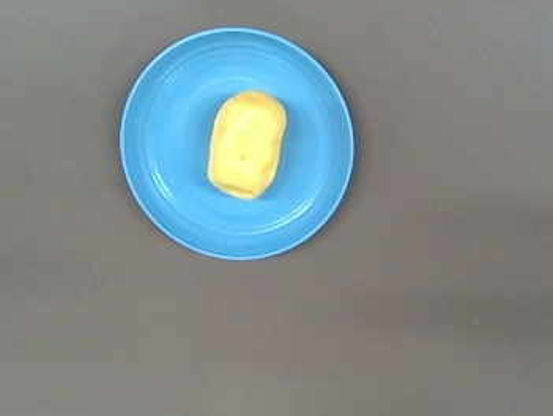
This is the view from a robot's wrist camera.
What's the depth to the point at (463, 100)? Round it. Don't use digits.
Fifty-three centimetres.

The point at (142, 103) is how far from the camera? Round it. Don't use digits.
Fifty-three centimetres.

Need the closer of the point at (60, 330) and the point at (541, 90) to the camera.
The point at (541, 90).

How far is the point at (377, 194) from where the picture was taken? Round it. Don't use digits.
Fifty-five centimetres.

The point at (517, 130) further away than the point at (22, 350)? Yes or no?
No.

